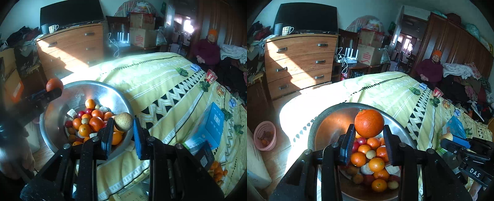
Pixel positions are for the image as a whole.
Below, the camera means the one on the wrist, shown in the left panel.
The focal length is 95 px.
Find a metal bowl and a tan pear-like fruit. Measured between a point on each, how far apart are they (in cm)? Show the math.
Metal bowl: pixel (92, 91), depth ≈ 34.0 cm
Tan pear-like fruit: pixel (123, 121), depth ≈ 11.3 cm
Gap in the image plane ≈ 12.2 cm
Depth gap = 34.0 - 11.3 = 22.7 cm
Distance = √(gap in the image plane² + depth gap²) = √(12.2² + 22.7²) = 25.8 cm
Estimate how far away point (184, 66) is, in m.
0.726
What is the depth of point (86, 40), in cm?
85.5
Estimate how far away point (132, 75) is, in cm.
52.5
